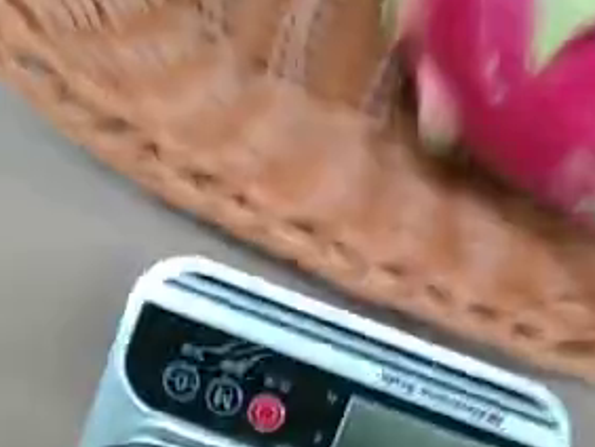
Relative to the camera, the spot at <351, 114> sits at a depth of 25.8 cm.
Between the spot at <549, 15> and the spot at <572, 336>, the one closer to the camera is the spot at <549, 15>.
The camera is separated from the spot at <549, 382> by 26.9 cm.
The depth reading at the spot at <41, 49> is 21.3 cm.
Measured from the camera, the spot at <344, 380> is 25.3 cm away.
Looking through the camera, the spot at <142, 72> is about 23.1 cm away.
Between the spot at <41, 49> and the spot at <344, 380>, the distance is 12.8 cm.
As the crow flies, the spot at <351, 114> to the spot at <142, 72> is 6.5 cm.
